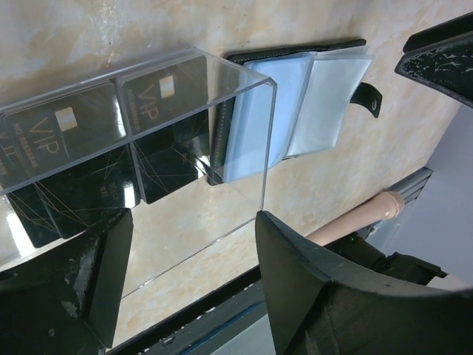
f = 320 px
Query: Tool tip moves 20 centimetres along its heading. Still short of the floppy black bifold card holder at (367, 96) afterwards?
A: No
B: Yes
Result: A
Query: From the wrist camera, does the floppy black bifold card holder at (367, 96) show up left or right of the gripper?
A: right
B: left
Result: A
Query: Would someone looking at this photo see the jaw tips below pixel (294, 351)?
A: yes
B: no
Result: B
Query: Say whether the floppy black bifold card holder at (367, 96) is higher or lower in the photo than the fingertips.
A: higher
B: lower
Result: A
